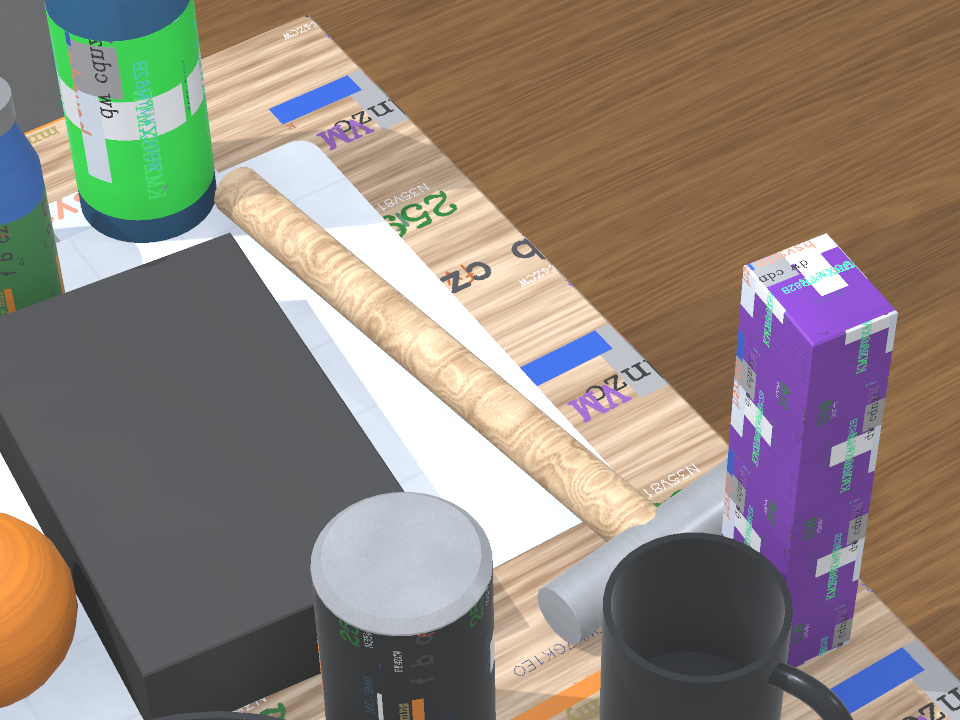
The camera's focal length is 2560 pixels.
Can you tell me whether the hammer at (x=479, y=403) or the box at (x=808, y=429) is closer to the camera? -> box
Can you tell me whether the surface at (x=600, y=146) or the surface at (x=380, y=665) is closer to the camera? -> surface at (x=380, y=665)
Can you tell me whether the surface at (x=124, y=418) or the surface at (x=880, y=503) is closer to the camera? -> surface at (x=124, y=418)
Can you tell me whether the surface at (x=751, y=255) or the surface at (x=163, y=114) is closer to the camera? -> surface at (x=163, y=114)
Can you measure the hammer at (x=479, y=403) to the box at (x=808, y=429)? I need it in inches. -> 8.6
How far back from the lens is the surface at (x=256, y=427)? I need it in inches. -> 42.0
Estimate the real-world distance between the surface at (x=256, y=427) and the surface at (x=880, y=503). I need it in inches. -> 37.6
